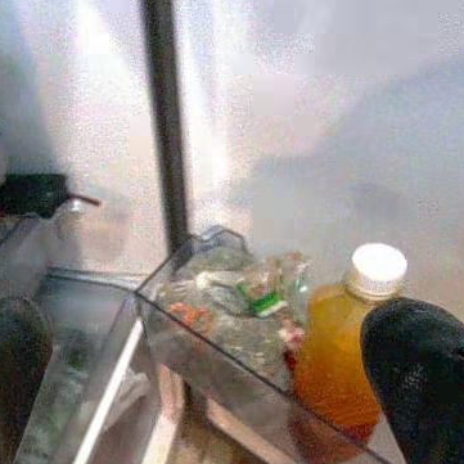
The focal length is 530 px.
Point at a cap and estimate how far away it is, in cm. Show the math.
Position in the image: (374, 275)
Opposite edges: (367, 298), (385, 244)
Size in the image = √((385 - 367)² + (298 - 244)²) = 57 px
True size ≈ 3.1 cm
Depth = focal length · true size / size in the image = 530 · 3.1 / 57 = 28.8 cm
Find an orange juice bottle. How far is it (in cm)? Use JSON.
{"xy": [332, 387], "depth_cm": 31.4}
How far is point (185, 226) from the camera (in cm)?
49.4
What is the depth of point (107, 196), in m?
0.509
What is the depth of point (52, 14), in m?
0.399
